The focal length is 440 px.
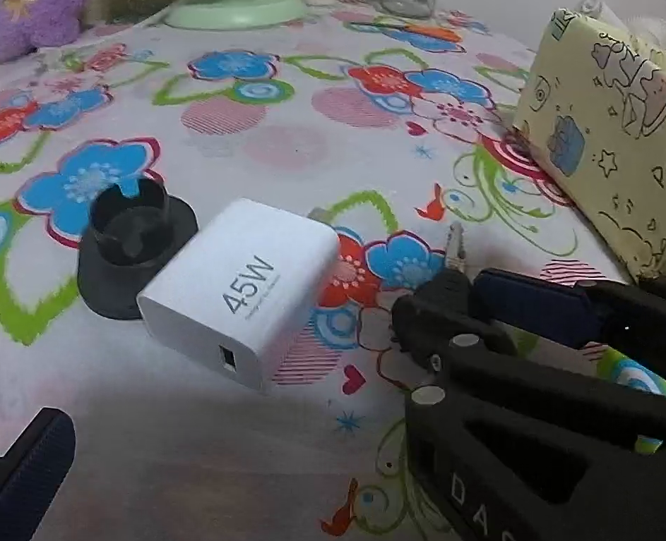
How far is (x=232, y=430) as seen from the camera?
0.405 ft

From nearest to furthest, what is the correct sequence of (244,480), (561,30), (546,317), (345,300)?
(244,480) → (546,317) → (345,300) → (561,30)

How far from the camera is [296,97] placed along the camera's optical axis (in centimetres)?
28.2

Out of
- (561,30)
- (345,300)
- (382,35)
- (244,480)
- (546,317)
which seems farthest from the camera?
(382,35)

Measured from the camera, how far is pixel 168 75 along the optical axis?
30.5cm

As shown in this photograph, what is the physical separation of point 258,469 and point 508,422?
0.07 meters

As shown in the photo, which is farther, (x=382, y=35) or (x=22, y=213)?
(x=382, y=35)

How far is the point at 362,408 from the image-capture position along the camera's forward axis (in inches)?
5.27

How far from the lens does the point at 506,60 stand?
41.4cm

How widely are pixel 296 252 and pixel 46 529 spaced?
11.9 centimetres

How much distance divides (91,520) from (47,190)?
0.18m

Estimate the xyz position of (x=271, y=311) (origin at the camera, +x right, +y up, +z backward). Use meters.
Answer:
(-0.018, -0.012, -0.125)

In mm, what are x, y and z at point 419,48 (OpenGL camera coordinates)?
(96, 223, -396)

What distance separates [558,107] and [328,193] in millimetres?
149

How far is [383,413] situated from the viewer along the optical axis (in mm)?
133

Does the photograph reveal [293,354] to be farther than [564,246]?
No

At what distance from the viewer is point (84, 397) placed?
0.403ft

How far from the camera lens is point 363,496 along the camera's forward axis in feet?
0.37

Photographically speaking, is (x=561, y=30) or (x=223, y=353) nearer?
(x=223, y=353)

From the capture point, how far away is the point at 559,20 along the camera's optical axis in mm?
195

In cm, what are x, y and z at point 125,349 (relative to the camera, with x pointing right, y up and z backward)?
(-7.2, -2.8, -13.8)

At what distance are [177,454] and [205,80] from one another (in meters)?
0.28

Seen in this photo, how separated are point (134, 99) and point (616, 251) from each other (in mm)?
324
